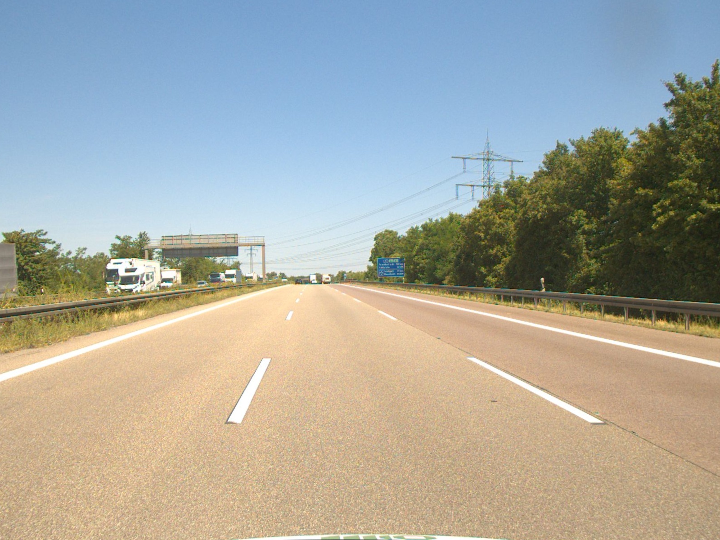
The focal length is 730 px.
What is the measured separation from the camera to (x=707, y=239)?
1006 inches

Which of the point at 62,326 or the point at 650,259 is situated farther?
the point at 650,259

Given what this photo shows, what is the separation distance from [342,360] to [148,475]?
25.4 feet

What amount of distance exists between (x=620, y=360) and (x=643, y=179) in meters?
19.2

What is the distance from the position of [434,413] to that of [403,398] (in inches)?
41.9

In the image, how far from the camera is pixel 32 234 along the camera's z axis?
77.7m

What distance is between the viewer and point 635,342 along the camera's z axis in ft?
53.7

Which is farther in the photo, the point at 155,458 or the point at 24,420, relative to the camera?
the point at 24,420

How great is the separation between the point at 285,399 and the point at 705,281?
21640 mm

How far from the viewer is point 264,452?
6.22 meters

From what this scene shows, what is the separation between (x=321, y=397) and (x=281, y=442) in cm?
240

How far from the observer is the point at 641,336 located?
17701mm

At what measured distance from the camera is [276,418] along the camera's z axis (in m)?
7.87

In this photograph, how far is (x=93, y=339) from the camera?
18.0 metres

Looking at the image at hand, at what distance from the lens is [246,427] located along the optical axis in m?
7.32

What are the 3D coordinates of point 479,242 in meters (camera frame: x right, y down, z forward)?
(9.53, -2.10, 58.36)

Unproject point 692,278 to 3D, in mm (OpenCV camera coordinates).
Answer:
(12040, 305, 26623)

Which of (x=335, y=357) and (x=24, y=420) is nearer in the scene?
(x=24, y=420)

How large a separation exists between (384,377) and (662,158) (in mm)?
21319

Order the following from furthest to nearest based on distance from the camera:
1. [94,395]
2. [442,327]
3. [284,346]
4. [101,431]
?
[442,327]
[284,346]
[94,395]
[101,431]

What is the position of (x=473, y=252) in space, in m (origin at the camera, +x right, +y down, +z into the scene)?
(9.73, -1.42, 62.59)

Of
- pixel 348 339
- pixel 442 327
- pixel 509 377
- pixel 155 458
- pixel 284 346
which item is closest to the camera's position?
pixel 155 458

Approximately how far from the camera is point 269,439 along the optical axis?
6.75 m
